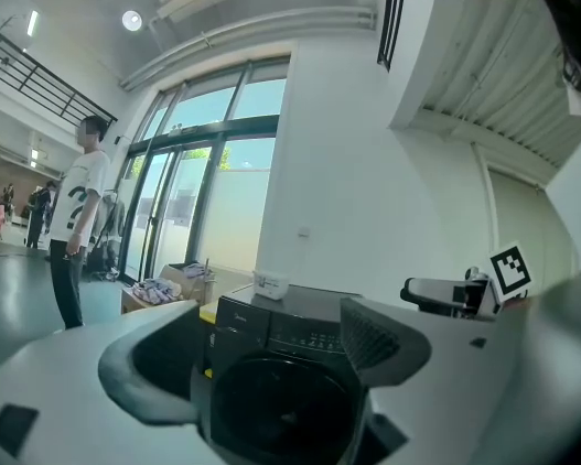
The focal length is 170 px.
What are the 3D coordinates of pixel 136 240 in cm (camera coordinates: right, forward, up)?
(-241.4, 197.6, -17.9)

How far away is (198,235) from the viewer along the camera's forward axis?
1.806 m

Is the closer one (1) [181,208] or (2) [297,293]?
(2) [297,293]

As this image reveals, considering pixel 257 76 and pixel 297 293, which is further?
pixel 257 76

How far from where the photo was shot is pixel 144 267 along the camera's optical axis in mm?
1867

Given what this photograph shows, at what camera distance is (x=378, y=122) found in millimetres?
1338

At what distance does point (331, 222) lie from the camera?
51.82 inches

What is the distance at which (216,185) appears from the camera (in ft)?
6.092

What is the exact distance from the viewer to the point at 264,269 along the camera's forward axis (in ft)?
4.446

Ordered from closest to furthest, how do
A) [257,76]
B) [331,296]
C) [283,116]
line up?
[331,296]
[283,116]
[257,76]

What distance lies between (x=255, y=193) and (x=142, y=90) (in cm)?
439.5

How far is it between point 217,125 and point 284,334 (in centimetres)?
249.6

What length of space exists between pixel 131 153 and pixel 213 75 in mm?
2377

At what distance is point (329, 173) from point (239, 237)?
1103mm

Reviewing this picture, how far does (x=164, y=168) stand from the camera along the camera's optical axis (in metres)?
2.051

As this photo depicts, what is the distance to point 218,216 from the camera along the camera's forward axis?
1797 millimetres

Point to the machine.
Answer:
[284,375]

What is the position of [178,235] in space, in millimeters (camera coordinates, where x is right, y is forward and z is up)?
(-1468, 1886, -57)
